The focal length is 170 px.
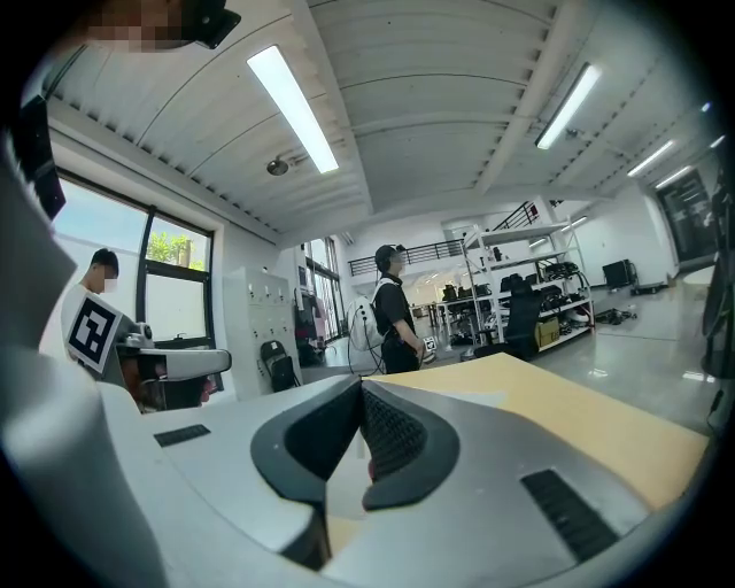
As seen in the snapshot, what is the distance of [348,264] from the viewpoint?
5.202 metres

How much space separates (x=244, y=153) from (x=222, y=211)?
906 mm

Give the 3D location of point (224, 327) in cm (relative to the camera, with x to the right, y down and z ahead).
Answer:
(-167.6, 43.0, 173.2)

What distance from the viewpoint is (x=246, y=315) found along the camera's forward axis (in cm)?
168.4

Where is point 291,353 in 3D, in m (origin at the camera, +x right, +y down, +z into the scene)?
(-1.035, 0.861, 2.271)

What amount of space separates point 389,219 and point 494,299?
199.3 centimetres

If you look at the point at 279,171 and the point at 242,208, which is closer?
the point at 279,171

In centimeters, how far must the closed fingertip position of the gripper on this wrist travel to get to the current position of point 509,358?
100.8

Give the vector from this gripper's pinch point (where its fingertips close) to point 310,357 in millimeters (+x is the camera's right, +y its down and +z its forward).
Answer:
(-982, 1152, 2894)

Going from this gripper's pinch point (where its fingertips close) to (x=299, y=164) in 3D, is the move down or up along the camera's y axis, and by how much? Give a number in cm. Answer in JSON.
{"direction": "up", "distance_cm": 149.1}

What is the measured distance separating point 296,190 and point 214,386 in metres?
2.799

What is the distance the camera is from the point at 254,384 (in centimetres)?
159.4

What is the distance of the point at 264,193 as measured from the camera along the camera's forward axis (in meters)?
1.938

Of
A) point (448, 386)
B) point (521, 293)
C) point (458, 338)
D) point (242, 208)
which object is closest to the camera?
point (448, 386)

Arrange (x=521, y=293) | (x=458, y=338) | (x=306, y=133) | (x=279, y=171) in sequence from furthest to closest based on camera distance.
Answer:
(x=458, y=338) → (x=521, y=293) → (x=279, y=171) → (x=306, y=133)

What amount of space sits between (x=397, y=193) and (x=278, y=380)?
309.0 centimetres

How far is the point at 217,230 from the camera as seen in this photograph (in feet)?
6.297

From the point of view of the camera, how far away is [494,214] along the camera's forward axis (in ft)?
17.652

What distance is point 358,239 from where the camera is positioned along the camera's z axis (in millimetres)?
5261

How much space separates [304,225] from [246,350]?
7.387 ft

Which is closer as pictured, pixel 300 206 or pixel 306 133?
pixel 306 133

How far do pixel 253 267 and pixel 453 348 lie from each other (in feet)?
11.159

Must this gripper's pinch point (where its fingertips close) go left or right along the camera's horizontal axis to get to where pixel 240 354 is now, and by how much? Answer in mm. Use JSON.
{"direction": "left", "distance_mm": 1391}

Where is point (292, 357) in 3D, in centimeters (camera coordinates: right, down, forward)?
(-102.6, 93.3, 227.9)

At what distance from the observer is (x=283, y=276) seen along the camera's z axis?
3149mm

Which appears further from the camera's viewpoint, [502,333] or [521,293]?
[502,333]

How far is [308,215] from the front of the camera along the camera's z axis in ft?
8.839
